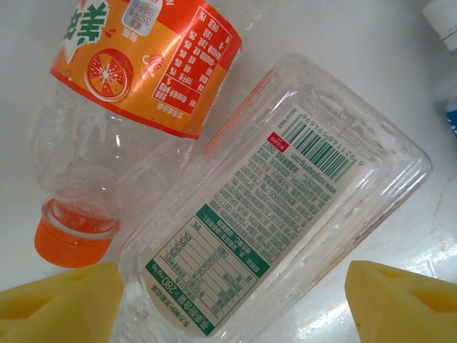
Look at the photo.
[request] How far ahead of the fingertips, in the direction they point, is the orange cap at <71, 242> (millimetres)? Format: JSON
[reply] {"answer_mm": 17}
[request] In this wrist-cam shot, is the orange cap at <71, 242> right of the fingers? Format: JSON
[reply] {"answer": false}
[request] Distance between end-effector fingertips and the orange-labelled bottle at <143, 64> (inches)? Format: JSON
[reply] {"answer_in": 2.8}
